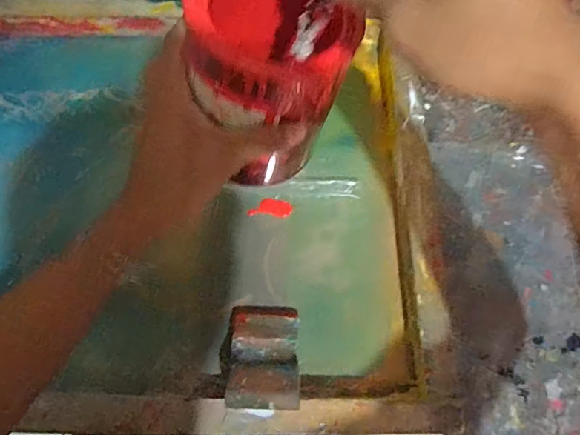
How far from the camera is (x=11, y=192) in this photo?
1.594ft

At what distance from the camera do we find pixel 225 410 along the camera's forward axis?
0.392 metres

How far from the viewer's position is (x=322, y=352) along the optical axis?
44.7 centimetres

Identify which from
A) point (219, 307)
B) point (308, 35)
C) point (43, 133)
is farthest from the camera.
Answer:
point (43, 133)

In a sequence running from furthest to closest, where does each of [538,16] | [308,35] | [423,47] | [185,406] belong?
[185,406] > [308,35] > [423,47] > [538,16]

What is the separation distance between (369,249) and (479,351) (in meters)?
0.142

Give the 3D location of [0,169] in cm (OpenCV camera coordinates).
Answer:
(-32.0, -5.3, 49.2)

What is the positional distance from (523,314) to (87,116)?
1.677 feet

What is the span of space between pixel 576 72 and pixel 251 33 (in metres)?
0.244

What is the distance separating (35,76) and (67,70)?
40 mm

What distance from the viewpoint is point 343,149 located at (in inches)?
20.33

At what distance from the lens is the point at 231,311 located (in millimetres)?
453

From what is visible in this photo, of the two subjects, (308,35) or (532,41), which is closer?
(532,41)

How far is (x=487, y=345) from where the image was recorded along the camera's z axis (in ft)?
1.484

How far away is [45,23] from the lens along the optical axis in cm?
52.3

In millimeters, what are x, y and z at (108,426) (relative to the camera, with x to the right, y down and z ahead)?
(-154, 177, 385)

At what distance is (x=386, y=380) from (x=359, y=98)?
311mm

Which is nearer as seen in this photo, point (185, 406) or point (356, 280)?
point (185, 406)

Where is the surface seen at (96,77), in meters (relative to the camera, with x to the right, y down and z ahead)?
(-0.227, -0.164, 0.523)

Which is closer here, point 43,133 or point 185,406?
point 185,406

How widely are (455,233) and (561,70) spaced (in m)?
0.316

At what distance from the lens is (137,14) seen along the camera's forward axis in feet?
1.713

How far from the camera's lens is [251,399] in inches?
14.80
